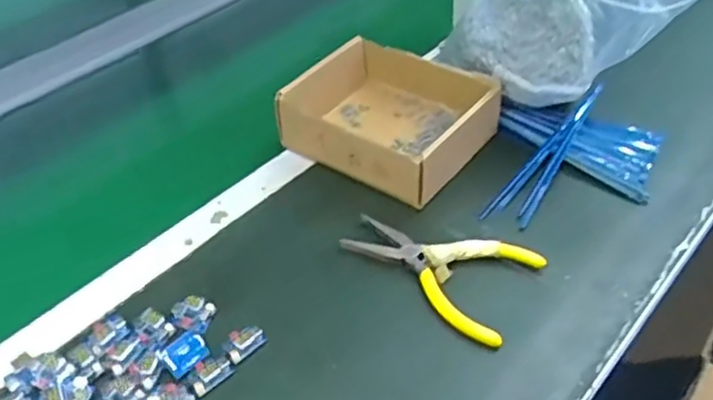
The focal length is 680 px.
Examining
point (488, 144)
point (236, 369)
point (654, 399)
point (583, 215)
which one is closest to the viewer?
point (236, 369)

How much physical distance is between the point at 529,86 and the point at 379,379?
293mm

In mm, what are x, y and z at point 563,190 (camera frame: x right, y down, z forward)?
(179, -9, 593)

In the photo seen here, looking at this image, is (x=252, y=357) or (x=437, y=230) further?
(x=437, y=230)

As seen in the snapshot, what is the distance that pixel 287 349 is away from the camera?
1.574ft

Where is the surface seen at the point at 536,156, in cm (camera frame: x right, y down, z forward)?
(16.2, -3.9, 61.8)

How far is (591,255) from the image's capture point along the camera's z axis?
54.0 cm

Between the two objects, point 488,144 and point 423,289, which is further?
point 488,144

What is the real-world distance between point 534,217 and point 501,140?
0.334ft

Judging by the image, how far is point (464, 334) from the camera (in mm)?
487

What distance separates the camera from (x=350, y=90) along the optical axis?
0.711 m

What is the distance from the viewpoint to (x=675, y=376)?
0.880 meters

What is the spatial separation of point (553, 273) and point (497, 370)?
10.0cm

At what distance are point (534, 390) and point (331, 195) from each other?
0.809 ft

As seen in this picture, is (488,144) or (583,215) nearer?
(583,215)

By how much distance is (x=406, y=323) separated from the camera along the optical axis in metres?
0.494

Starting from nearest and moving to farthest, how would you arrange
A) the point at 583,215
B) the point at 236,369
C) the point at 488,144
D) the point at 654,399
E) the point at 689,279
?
the point at 236,369, the point at 583,215, the point at 488,144, the point at 654,399, the point at 689,279

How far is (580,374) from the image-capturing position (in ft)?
1.509

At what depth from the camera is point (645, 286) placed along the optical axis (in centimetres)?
51.7

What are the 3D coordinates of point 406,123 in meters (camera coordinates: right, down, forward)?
(0.050, -0.076, 0.678)

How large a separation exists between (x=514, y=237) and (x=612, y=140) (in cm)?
15.3

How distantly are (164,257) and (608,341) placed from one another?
350 mm

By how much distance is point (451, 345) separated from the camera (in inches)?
19.09
